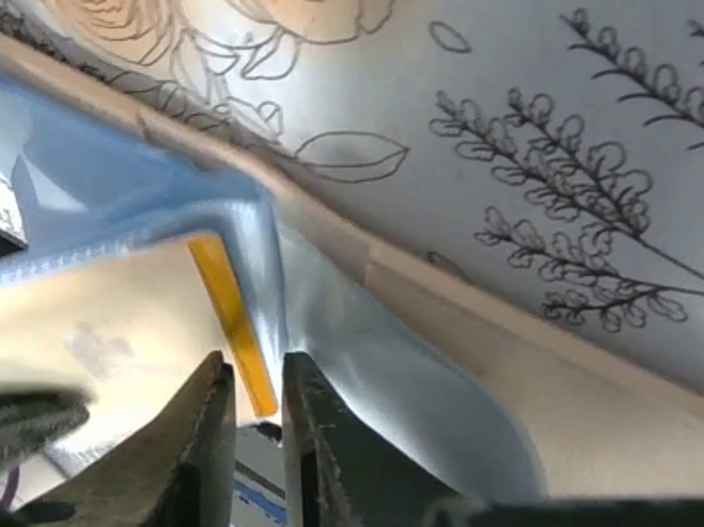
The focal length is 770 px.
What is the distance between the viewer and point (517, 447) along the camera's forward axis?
11.8cm

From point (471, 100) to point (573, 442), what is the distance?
5.5 cm

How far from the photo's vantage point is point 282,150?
111mm

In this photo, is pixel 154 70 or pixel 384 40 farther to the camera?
pixel 154 70

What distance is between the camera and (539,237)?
0.093 meters

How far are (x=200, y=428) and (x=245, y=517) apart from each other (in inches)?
8.28

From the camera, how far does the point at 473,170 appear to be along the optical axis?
0.092m

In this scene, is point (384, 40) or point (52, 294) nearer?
point (384, 40)

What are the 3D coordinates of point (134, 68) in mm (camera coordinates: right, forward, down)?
(-35, 119, -31)

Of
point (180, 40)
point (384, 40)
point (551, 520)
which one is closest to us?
point (551, 520)

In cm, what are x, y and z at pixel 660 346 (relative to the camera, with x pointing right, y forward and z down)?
(3.6, 9.4, 1.0)

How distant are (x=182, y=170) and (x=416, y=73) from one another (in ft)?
0.158

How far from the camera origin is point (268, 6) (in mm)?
91

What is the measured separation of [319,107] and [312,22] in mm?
13

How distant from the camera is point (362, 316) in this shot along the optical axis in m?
0.120

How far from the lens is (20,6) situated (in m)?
0.127

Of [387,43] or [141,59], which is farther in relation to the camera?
[141,59]

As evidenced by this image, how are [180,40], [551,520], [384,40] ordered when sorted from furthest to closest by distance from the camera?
[180,40] → [384,40] → [551,520]

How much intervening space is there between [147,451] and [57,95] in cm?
7.3

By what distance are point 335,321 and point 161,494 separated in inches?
2.10

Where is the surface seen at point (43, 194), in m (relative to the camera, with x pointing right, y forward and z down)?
(-0.059, 0.142, -0.013)

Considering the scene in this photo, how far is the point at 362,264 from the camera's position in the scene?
0.370 ft

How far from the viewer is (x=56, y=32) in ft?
0.413
